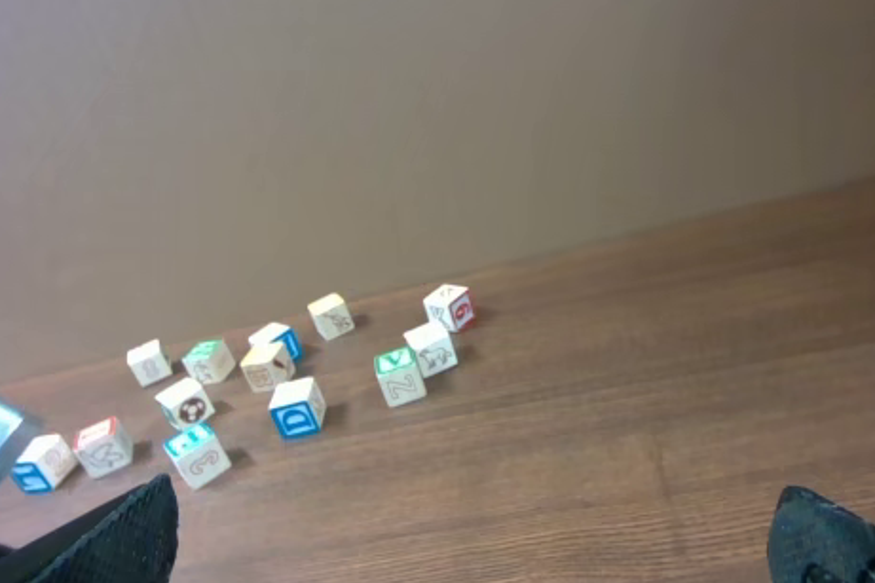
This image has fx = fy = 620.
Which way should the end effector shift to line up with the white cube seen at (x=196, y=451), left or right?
Left.
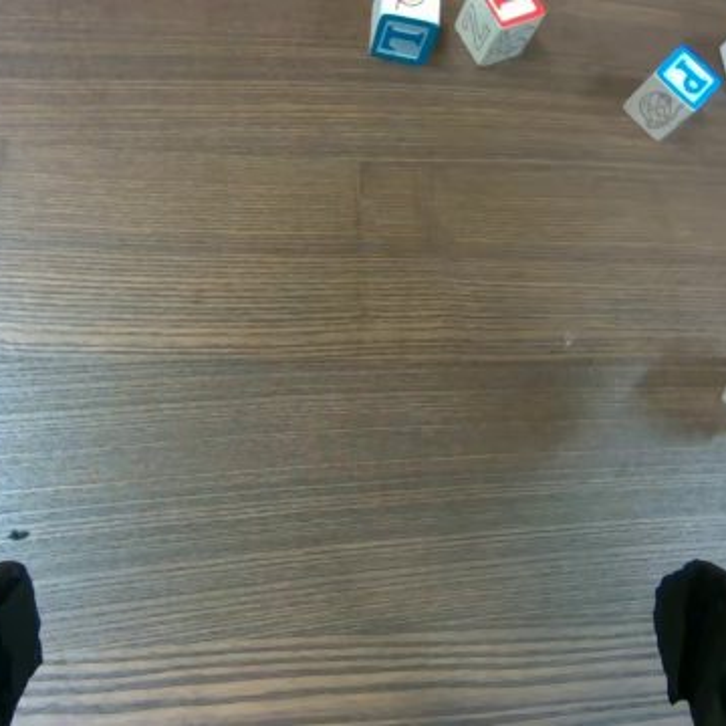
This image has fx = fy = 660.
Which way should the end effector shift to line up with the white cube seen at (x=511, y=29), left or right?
Right.
